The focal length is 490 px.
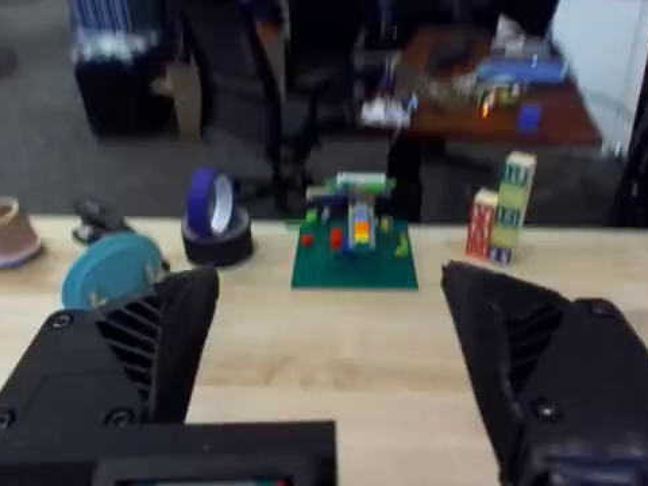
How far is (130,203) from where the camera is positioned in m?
2.70

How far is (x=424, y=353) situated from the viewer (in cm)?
52.7

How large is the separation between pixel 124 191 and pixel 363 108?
183.3 cm

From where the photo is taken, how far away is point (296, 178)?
8.345 feet

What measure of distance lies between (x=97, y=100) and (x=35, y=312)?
10.403ft

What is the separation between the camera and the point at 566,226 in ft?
7.69

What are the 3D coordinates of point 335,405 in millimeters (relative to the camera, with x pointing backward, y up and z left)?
(-474, -155, -11)

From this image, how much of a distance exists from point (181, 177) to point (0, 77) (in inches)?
129.30

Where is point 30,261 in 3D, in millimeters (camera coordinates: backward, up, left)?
(-680, -25, 403)

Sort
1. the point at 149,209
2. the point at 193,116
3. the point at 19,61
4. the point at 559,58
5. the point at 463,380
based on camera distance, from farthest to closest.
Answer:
the point at 19,61
the point at 193,116
the point at 149,209
the point at 559,58
the point at 463,380

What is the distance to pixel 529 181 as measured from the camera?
0.59 metres

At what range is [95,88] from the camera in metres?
3.29

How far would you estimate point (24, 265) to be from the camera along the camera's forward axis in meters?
0.67

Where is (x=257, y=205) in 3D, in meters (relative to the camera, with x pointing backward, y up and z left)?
(-2.459, 0.186, 0.333)

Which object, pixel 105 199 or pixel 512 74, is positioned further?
pixel 105 199

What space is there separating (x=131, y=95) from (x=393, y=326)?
3.23 metres

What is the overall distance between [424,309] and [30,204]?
2.75 meters

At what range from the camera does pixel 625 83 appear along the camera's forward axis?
2.65 m

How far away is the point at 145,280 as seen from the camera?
557 millimetres

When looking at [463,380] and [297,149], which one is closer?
[463,380]

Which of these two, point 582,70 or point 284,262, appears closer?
point 284,262

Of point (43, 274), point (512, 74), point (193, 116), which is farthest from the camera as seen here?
point (193, 116)

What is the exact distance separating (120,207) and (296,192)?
3.202ft
